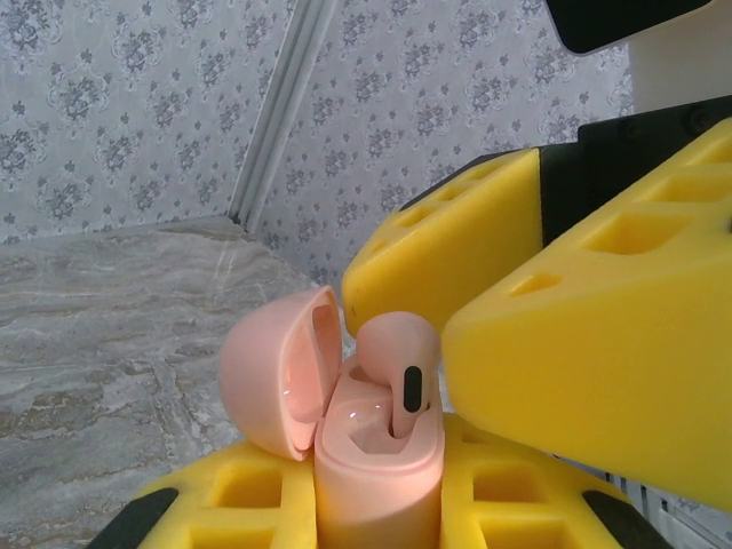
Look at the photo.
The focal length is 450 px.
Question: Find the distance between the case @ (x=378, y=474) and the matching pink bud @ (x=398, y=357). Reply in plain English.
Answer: Best guess: 0.9 inches.

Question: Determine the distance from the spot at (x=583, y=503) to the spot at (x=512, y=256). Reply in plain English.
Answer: I'd say 2.6 inches.

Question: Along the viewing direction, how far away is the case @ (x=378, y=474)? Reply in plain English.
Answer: It's about 2.4 inches away.

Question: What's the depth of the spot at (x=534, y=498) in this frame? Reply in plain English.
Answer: I'd estimate 2.6 inches.

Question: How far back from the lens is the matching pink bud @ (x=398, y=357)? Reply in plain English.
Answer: I'd say 3.1 inches.

